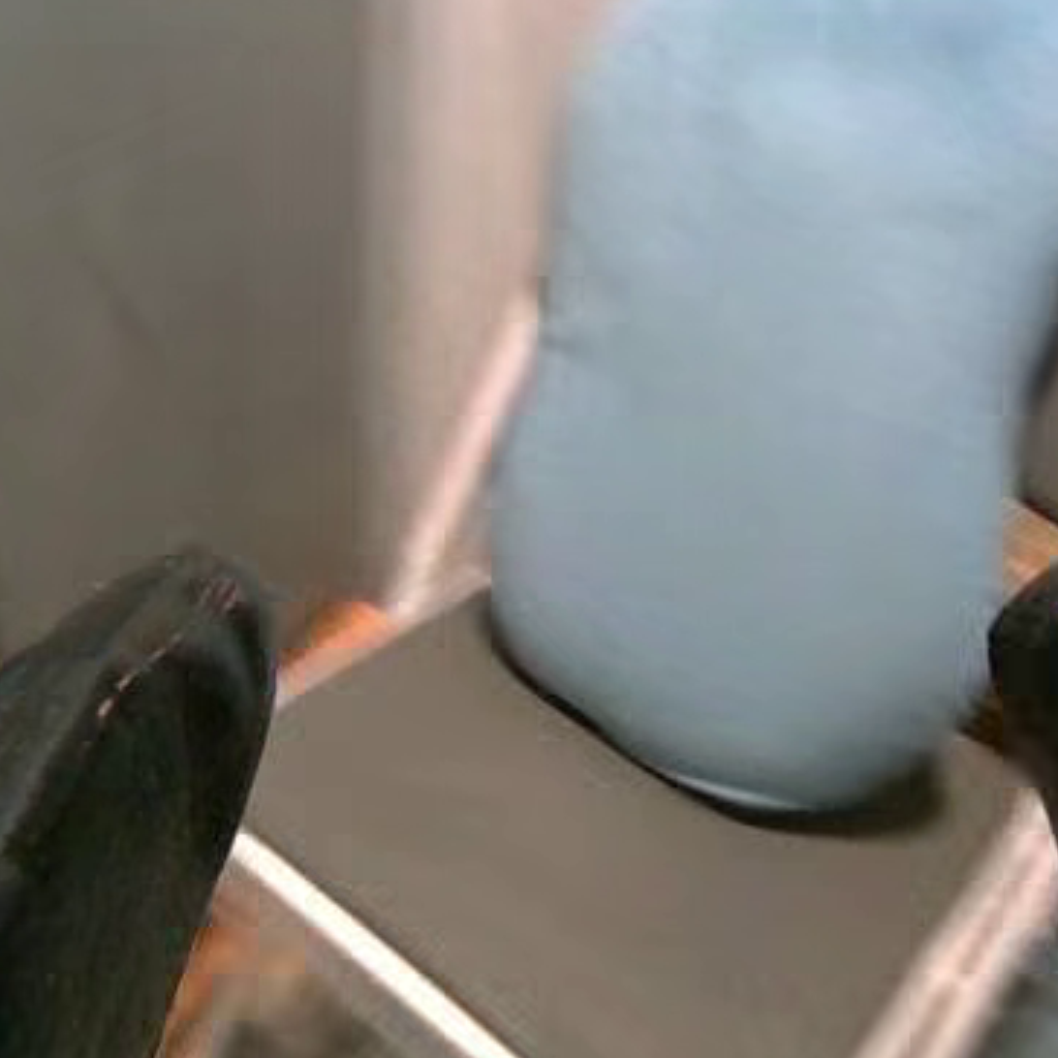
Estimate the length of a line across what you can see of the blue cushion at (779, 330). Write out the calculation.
Real span ≈ 23.0 cm
Endpoints: (552, 268), (1028, 398)
Apparent span = √((1028 - 552)² + (398 - 268)²) = 493 px
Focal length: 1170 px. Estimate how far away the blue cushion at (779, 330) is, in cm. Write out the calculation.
Distance = focal length × real span / apparent span = 1170 × 23.0 / 493 = 54.6 cm
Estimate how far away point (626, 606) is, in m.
0.559
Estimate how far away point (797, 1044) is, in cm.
50.1
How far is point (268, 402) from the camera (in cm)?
89.8
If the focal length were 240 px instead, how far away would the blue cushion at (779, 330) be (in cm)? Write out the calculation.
Distance = focal length × real span / apparent span = 240 × 23.0 / 493 = 11.2 cm
